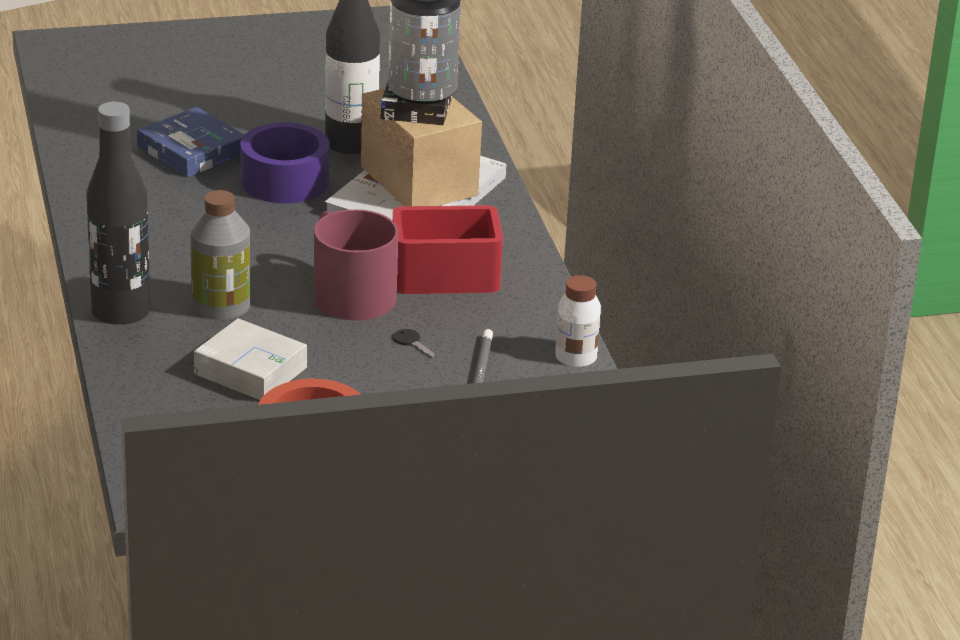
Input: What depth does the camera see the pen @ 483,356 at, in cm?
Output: 267
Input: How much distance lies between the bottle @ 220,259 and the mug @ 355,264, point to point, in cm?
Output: 14
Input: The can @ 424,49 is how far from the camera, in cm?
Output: 281
